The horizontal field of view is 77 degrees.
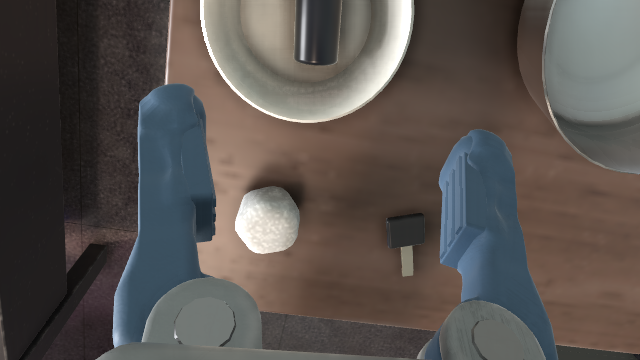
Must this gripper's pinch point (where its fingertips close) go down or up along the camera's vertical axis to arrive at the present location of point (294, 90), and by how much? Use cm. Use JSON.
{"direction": "up", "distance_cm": 2.8}

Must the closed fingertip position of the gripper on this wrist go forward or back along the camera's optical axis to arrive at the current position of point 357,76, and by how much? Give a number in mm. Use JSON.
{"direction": "forward", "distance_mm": 61}

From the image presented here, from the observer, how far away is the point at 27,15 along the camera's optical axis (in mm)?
609

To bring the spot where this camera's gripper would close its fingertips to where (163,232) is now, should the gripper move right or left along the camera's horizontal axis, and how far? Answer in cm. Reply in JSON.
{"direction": "left", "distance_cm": 3.3}

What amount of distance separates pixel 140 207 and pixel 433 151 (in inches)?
6.59

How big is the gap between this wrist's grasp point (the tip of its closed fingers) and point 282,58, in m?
0.08

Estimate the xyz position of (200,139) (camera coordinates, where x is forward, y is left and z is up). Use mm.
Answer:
(97, 29, 10)

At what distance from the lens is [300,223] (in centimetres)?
22.8

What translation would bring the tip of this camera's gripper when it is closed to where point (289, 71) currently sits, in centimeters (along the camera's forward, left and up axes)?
(6.7, 1.8, 3.8)

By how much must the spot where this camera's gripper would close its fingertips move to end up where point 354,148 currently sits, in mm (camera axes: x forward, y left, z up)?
(89, -15, 3)

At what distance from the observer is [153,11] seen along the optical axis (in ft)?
2.88

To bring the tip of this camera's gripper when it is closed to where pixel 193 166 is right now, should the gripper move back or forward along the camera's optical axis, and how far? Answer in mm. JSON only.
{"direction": "back", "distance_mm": 32}

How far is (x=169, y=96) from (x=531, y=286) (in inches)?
3.69

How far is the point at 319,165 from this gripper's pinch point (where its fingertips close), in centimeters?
9.2

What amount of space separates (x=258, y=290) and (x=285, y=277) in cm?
1.9

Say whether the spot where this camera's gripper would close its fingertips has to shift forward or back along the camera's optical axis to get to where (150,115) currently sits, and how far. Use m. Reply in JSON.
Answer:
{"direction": "back", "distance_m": 0.025}

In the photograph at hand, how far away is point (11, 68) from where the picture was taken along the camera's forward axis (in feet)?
1.95

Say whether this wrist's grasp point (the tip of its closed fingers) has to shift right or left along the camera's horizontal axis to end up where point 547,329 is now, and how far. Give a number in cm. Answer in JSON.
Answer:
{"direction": "right", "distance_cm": 4.0}

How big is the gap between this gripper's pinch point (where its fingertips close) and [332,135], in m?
0.09

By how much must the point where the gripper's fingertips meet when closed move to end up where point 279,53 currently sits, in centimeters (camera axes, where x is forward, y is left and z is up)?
(6.3, 2.2, 4.5)
